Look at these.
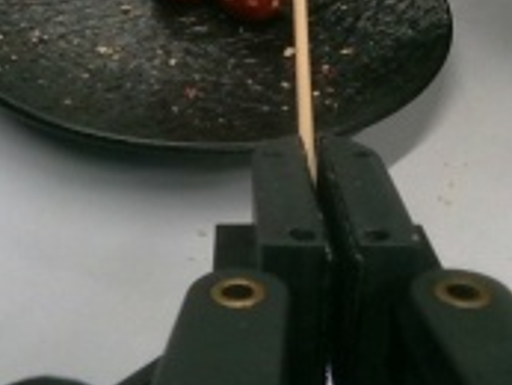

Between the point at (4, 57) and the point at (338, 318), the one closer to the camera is the point at (338, 318).
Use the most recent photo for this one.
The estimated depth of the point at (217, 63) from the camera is 9.6 in.
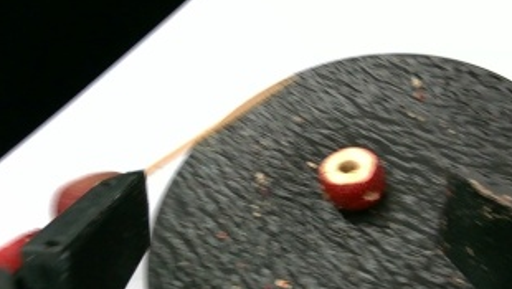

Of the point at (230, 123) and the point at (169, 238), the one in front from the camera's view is the point at (169, 238).
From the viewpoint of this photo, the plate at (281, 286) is 6.5 in away.
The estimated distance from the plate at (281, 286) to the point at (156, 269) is 2.8 in.
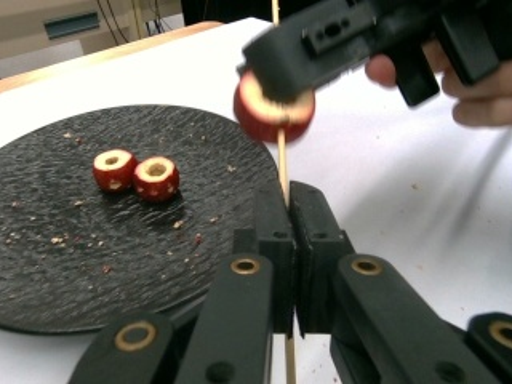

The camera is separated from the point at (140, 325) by 2.4 in.
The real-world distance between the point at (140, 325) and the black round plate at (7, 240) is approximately 7.3 in.
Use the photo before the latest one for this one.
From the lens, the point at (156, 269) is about 7.6 in away.
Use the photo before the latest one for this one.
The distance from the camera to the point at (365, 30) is 11.6 in.
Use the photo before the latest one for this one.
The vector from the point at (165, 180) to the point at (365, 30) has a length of 7.9 in.
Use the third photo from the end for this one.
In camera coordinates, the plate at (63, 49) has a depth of 9.3 in.
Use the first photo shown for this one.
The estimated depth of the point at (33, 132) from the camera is 8.7 in.
